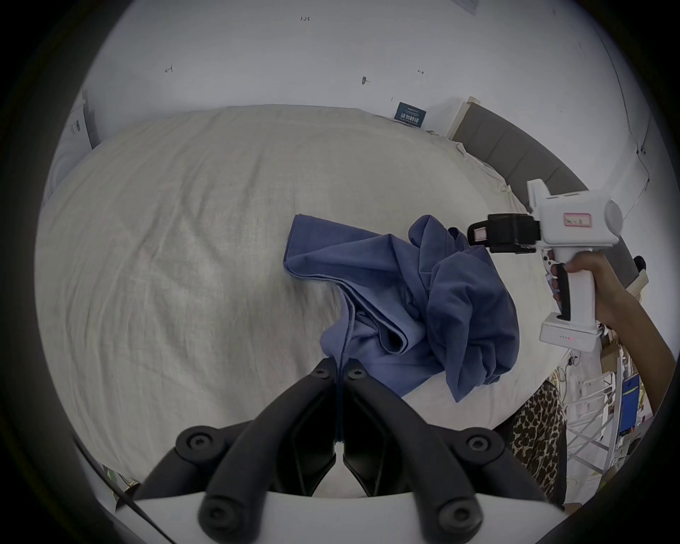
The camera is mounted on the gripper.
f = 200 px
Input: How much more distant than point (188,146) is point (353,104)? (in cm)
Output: about 45.8 cm
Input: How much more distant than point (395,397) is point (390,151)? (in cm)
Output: about 41.4 cm
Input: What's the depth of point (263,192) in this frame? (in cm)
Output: about 28.4 cm
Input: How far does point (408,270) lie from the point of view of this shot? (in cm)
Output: about 22.6 cm
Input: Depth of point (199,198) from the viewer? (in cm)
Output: about 24.8 cm
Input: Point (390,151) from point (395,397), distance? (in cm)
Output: about 57.9 cm
